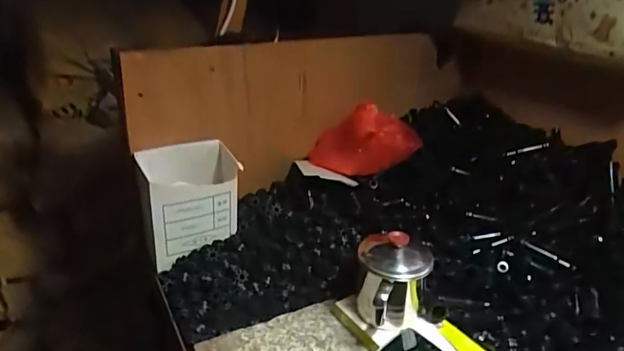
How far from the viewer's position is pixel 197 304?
1.872 ft

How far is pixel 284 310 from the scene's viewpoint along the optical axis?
583mm

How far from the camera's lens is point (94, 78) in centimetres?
98.4

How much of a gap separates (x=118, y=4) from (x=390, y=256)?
96.0cm

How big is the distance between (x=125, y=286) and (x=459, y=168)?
0.746 m

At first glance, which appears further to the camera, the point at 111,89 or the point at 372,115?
the point at 111,89

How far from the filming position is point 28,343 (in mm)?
1159

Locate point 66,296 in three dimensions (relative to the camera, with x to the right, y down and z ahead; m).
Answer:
(-0.546, 0.270, 1.040)

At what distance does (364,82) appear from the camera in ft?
2.996

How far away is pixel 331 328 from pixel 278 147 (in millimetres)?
272

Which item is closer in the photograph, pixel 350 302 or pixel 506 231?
pixel 350 302

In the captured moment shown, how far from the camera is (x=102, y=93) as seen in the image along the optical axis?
97.6cm

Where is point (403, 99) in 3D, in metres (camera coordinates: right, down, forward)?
(0.192, -0.157, 0.974)

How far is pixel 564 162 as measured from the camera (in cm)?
67.7

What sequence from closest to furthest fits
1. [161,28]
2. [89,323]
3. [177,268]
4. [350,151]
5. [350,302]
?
1. [350,302]
2. [177,268]
3. [350,151]
4. [89,323]
5. [161,28]

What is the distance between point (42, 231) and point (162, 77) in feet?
2.006

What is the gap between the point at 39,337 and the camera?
1.115 metres

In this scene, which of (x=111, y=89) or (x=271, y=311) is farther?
(x=111, y=89)

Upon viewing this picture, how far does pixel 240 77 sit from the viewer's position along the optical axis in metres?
0.599

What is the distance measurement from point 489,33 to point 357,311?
0.485m

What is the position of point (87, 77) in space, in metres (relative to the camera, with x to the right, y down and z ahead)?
(-0.475, -0.207, 0.990)

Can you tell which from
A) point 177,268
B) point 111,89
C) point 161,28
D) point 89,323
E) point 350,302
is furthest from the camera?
point 161,28

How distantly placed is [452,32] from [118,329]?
3.084 feet
